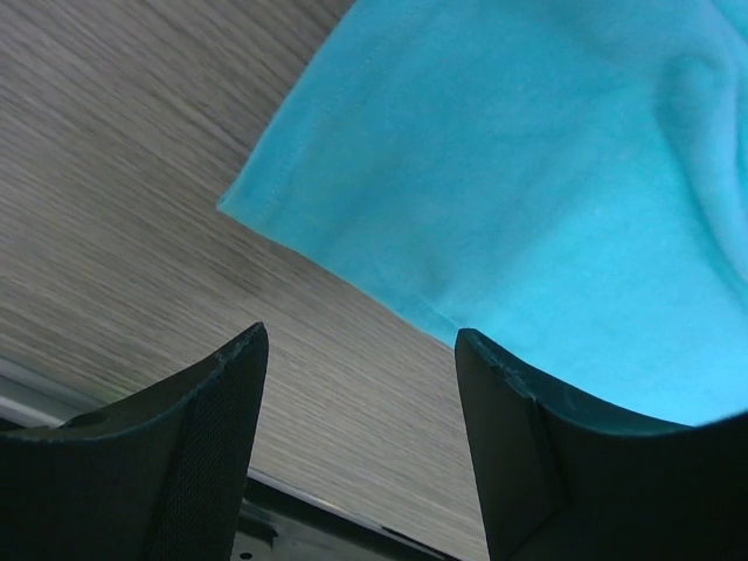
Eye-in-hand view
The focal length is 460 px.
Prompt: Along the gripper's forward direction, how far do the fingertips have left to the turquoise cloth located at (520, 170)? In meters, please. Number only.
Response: 0.040

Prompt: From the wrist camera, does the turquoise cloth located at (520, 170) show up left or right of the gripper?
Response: right

